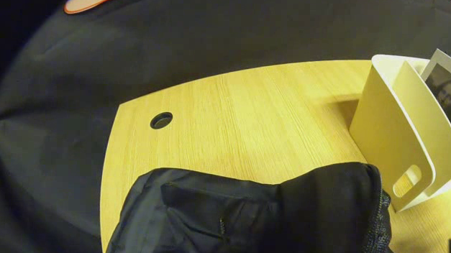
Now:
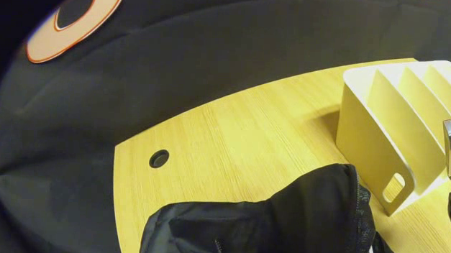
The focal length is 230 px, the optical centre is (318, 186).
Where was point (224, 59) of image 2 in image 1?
[250, 30]
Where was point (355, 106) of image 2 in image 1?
[379, 91]
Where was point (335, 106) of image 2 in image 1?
[353, 95]
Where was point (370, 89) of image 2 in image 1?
[397, 78]
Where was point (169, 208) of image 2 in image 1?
[162, 172]
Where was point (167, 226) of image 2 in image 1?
[158, 191]
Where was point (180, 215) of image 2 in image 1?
[174, 182]
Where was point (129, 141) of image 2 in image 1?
[135, 100]
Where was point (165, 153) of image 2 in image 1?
[168, 115]
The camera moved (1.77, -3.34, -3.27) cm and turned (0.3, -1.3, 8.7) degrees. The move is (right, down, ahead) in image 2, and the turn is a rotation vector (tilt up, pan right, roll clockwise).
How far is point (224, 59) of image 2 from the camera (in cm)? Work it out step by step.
Same point in image 1: (250, 30)
Lens distortion: too large to triangulate
Depth ≈ 43.4 cm
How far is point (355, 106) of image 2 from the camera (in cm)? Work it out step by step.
Same point in image 1: (379, 91)
Lens distortion: too large to triangulate
Depth ≈ 36.5 cm
